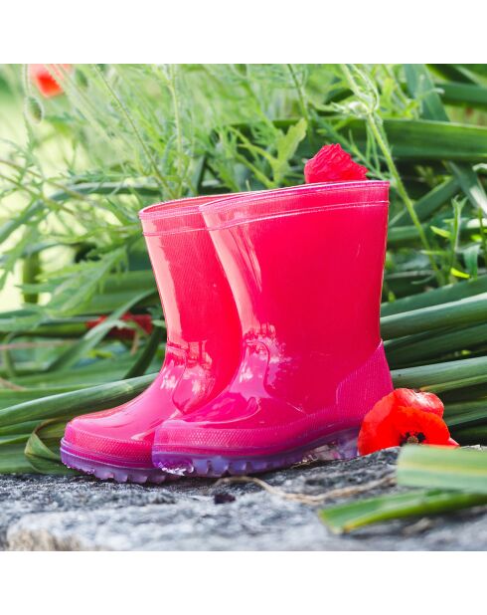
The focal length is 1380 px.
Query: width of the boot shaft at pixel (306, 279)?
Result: That'd be about 11 cm.
